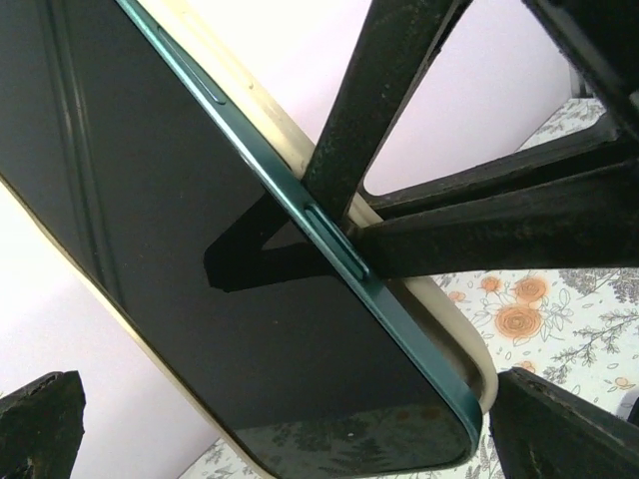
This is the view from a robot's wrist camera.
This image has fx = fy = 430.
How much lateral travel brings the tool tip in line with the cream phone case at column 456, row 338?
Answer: For the cream phone case at column 456, row 338: 3.6 cm right.
